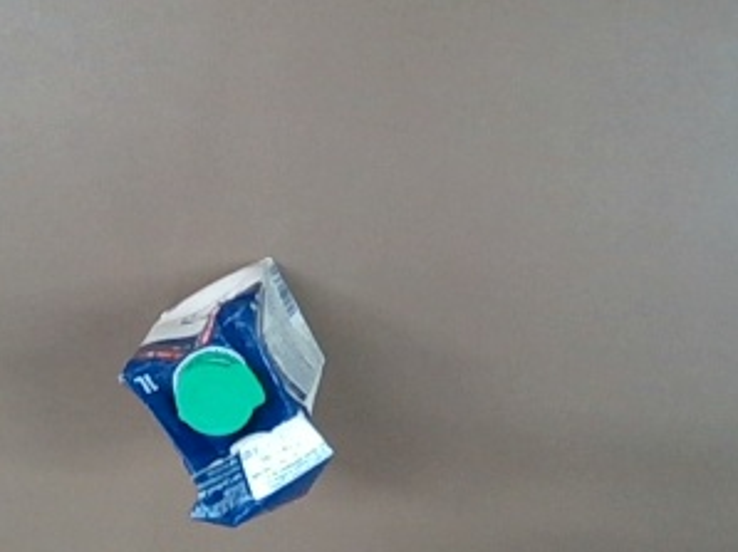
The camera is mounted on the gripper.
- what depth is the green cap at
[cm] No need to be exact. Answer in JSON.
- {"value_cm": 37}
- how wide is the green cap, more than 5 cm? Answer in JSON.
- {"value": false}
